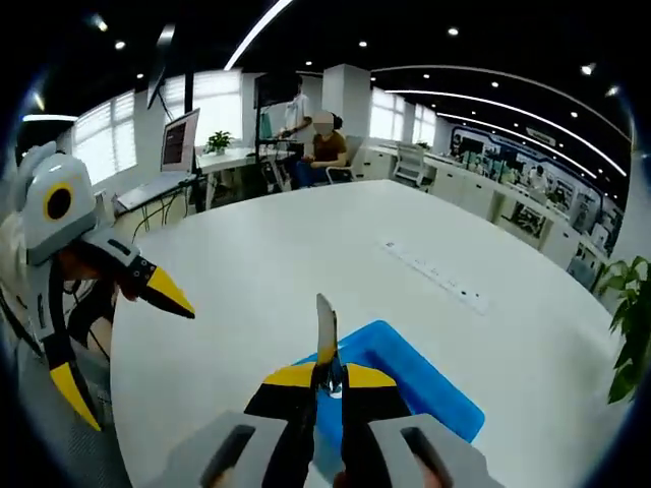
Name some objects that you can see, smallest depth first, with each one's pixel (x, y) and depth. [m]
blue plastic tray: [376, 345], 0.232 m
white power strip: [475, 299], 0.330 m
laptop: [177, 154], 0.582 m
black monitor: [177, 155], 0.583 m
black monitor: [273, 87], 1.338 m
white cabinet: [477, 198], 1.812 m
office chair: [345, 174], 2.007 m
white cabinet: [448, 186], 2.060 m
small potted plant: [217, 143], 2.291 m
office chair: [410, 166], 2.340 m
white cabinet: [375, 165], 2.795 m
black monitor: [467, 144], 3.224 m

